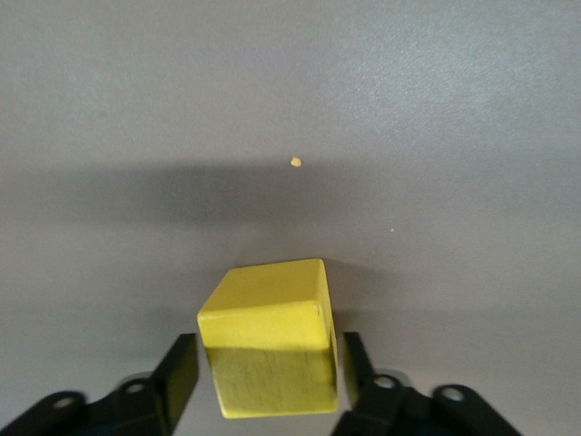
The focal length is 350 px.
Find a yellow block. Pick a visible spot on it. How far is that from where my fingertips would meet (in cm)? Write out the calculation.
Where the fingertips would meet: at (269, 347), depth ≈ 16.4 cm
Yellow block: at (265, 322), depth ≈ 12.3 cm
Forward = object depth - fingertip depth = 12.3 - 16.4 = -4.1 cm
Right of the fingertips ≈ 0.1 cm
Down from the fingertips ≈ -2.4 cm
Straight-line distance = √(forward² + right² + down²) = √((-4.1)² + 0.1² + (-2.4)²) = 4.8 cm
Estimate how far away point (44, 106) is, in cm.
16.6
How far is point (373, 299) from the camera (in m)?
0.17
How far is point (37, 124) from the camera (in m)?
0.17
